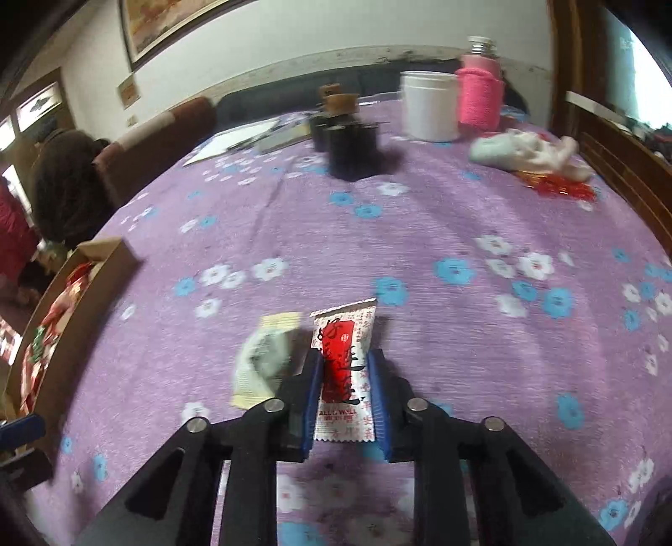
### For the log: distance between the spot at pixel <518, 351> and the spot at pixel <395, 376> in centimeters?
7.9

### What's the depth of the pale cream packet at <263, 357> in this frame in centimeters?
12.0

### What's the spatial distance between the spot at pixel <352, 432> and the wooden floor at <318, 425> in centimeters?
No wooden floor in this image.

### hey which is further back, the spot at pixel <157, 355> or the spot at pixel <286, 158>
spot at pixel <286, 158>

### Where in the image do you see the red label, and how far from the camera (in centimeters)?
<345, 370>, 11.5 cm

